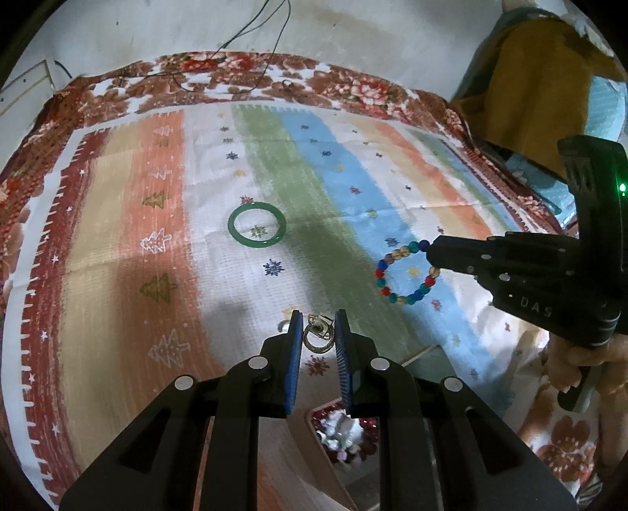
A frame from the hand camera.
Range to the surface at 519,321? (Unit: centimeters) Answer: 34.1 cm
If you measured straight from the surface at 302,175 to the surface at 321,170 with a ruler, what would you get? (Unit: centimeters) Answer: 4.4 cm
The surface at 136,229 — depth? (Unit: centimeters) Answer: 24.0 cm
Please report the distance between the lens and the surface at 302,175. (Unit: centimeters) Answer: 39.4 cm
Of the two, the surface at 145,278 and the surface at 321,170, which is closest to the camera? Answer: The surface at 145,278
